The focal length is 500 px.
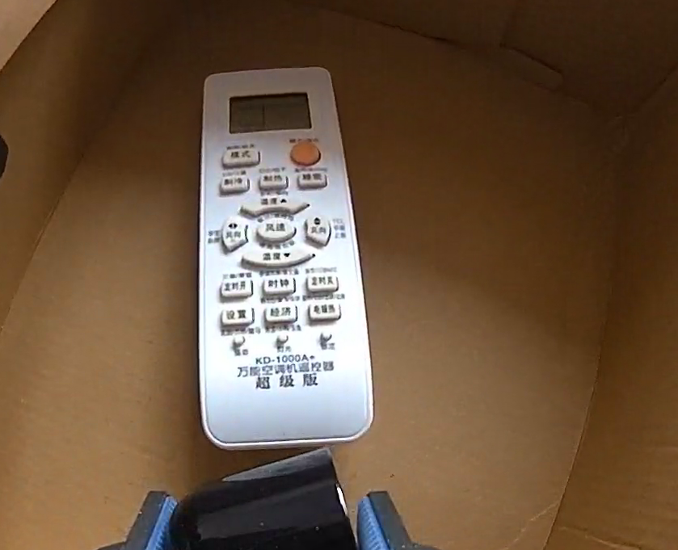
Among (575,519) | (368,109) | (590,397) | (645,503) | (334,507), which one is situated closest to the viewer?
(334,507)

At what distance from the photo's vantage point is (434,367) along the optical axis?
0.159 metres

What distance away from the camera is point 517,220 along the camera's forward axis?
0.587 ft

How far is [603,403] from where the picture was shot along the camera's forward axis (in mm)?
155

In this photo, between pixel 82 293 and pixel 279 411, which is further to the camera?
pixel 82 293

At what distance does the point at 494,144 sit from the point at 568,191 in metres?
0.035

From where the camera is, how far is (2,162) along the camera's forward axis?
0.109m

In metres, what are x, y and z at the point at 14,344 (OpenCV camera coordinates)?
(-0.113, 0.020, 0.147)

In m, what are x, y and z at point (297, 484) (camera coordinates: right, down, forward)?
(-0.007, 0.040, 0.090)

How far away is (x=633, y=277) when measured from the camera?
165mm

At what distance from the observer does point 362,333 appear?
136 mm

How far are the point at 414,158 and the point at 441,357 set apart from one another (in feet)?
0.240

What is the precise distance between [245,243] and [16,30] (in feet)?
0.301

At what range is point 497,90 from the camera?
0.197 meters

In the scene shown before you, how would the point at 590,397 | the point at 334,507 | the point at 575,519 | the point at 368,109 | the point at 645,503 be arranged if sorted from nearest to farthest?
1. the point at 334,507
2. the point at 645,503
3. the point at 575,519
4. the point at 590,397
5. the point at 368,109

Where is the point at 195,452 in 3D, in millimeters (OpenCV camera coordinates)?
(-44, 55, 144)

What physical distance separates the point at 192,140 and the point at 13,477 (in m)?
0.138

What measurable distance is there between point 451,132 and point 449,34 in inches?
2.03

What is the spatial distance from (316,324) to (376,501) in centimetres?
5.1

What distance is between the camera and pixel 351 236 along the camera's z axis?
14.8 cm

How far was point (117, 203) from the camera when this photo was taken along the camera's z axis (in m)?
0.165

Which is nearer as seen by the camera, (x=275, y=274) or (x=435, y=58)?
(x=275, y=274)

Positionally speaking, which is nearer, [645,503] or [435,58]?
[645,503]
